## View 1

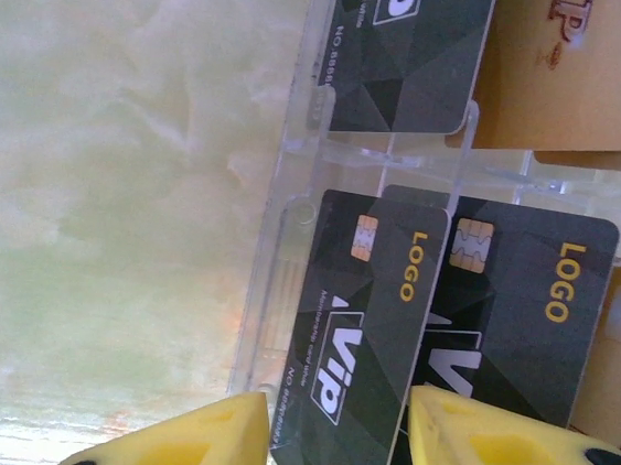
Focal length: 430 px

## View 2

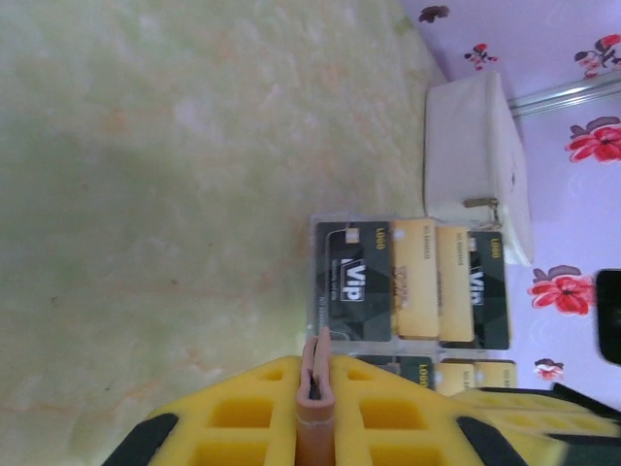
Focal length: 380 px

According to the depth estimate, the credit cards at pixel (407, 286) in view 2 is 28.2 cm from the camera.
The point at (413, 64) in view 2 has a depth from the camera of 51.5 cm.
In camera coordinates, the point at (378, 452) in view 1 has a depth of 9.1 cm.
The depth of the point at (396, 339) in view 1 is 9.1 cm.
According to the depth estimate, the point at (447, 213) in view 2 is 47.8 cm from the camera.
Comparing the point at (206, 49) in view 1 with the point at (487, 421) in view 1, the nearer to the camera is the point at (487, 421) in view 1.
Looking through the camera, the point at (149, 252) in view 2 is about 18.0 cm away.
